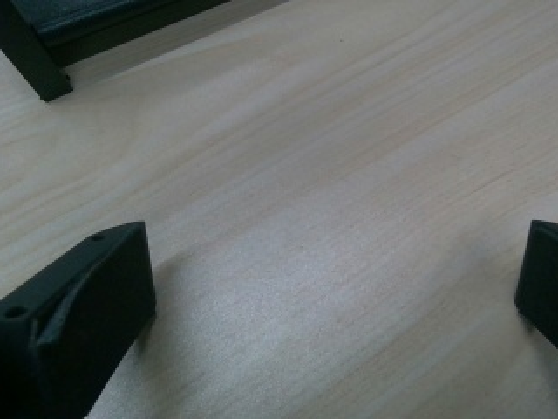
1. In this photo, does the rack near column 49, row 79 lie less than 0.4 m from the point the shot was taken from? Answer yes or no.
yes
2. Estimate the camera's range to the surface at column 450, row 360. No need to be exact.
0.12 m
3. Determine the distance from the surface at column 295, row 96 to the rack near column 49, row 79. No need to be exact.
0.11 m
